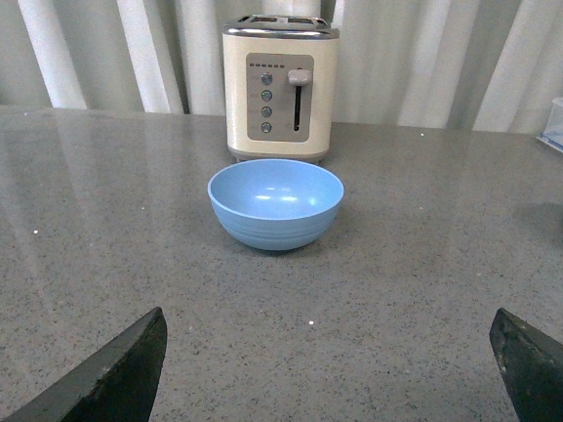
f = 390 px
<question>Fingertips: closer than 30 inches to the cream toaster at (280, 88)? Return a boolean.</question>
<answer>true</answer>
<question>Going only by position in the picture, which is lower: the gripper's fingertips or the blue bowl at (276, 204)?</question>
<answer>The gripper's fingertips are lower in the picture.</answer>
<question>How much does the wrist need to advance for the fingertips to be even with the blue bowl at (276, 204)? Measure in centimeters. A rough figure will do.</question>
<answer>Roughly 32 centimeters.</answer>
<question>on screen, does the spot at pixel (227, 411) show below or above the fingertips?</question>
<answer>The spot at pixel (227, 411) appears below the fingertips in the 2D image.</answer>
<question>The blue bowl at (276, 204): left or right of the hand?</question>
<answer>Going by the photo, left.</answer>
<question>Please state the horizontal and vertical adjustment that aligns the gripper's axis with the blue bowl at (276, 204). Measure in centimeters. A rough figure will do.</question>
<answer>It's 2 centimeters left and 12 centimeters down.</answer>
